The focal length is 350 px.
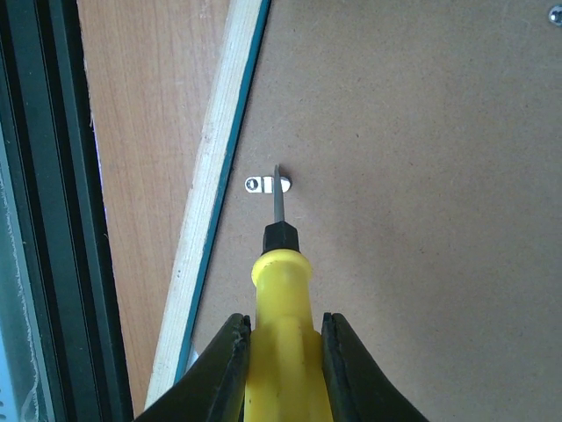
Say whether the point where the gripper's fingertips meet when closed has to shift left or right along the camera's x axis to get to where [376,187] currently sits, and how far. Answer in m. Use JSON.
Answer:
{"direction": "right", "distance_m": 0.044}

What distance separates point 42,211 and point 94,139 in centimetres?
5.9

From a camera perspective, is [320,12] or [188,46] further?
[188,46]

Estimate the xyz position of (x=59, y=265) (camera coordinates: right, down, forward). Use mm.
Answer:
(-142, 36, 218)

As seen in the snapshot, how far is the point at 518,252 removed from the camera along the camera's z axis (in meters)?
0.153

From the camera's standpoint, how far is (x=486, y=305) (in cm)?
16.0

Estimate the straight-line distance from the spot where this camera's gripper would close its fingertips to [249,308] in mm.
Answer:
102

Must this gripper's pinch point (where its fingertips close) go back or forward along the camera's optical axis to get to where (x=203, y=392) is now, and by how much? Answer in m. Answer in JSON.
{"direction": "back", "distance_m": 0.039}

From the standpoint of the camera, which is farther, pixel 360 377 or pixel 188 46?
pixel 188 46

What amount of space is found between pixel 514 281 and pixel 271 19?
0.540 ft

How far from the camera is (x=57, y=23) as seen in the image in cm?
19.2

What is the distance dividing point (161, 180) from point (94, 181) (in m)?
0.046

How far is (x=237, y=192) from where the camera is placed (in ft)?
0.596

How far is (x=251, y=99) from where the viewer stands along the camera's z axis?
0.554 ft

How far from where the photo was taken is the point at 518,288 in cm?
15.6

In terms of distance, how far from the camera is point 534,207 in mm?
147

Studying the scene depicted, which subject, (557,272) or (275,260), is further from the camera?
(557,272)

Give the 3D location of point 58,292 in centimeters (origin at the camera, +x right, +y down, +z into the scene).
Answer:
(-14.5, 5.4, 22.1)

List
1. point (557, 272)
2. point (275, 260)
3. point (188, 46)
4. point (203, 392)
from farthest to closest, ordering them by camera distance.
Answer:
point (188, 46) → point (557, 272) → point (275, 260) → point (203, 392)

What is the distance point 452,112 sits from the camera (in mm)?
149

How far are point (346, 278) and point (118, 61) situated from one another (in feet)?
0.556

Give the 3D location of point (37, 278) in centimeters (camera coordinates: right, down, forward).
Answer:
(-15.9, 4.5, 22.2)

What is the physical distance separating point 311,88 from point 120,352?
0.200 meters

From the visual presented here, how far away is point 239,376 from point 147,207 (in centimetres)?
14.5

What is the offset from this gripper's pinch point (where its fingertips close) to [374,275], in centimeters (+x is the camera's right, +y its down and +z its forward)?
(4.5, 0.0, 7.4)

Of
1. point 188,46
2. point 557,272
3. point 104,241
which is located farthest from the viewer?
point 104,241

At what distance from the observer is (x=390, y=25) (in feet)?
0.488
